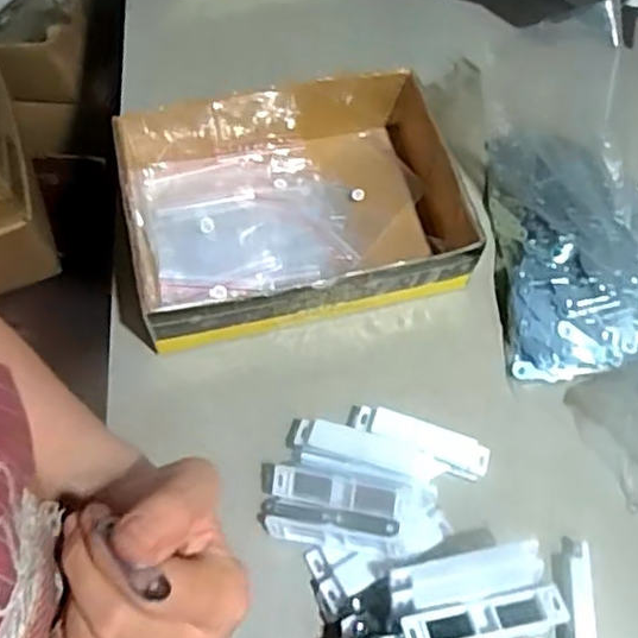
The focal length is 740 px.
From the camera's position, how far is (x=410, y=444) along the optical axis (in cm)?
52.6

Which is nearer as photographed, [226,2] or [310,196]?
[310,196]

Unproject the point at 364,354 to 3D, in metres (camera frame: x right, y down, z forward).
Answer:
(0.035, 0.025, 0.580)

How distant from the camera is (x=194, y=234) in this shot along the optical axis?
581 millimetres

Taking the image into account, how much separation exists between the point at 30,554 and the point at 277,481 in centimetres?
22.1

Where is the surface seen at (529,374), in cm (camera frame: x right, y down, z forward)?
(15.8, 3.9, 56.8)

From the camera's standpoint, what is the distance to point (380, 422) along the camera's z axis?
53.1cm

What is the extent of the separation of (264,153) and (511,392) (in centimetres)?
27.9

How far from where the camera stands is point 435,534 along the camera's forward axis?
1.681ft

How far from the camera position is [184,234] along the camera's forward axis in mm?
581

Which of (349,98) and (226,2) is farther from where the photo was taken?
(226,2)

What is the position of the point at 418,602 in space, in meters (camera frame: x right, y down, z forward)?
(0.057, 0.160, 0.449)

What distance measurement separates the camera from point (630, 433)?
1.829ft

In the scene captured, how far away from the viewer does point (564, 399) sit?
56.7cm

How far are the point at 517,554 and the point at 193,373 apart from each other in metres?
0.257

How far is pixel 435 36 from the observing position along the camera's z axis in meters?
0.718

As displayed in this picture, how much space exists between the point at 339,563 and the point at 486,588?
95mm

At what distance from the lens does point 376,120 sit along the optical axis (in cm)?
62.4

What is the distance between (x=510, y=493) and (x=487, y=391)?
0.074 metres

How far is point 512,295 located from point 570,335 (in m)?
0.052
